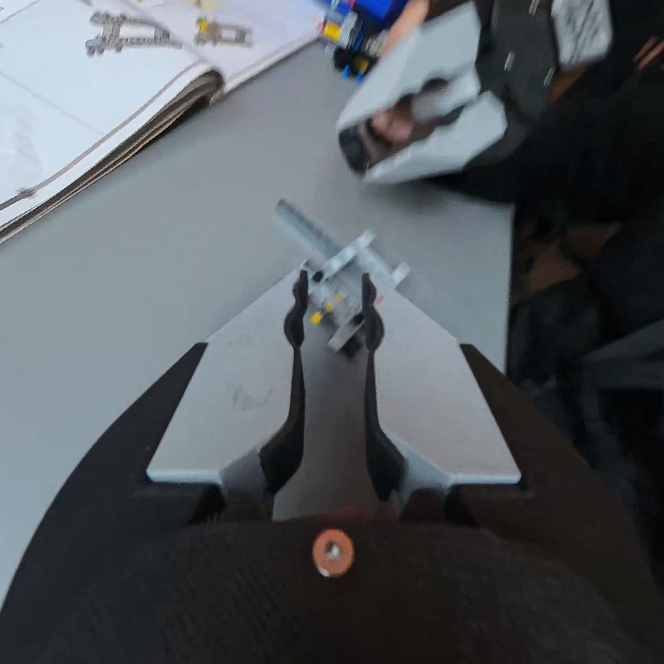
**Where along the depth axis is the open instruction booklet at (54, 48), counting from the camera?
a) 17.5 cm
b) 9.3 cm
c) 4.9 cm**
a) 17.5 cm

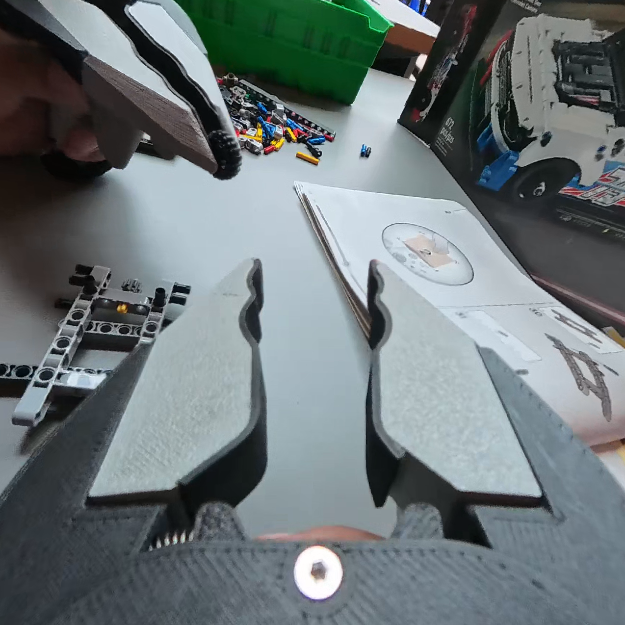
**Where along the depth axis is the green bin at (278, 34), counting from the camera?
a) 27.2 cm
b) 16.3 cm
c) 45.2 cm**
c) 45.2 cm

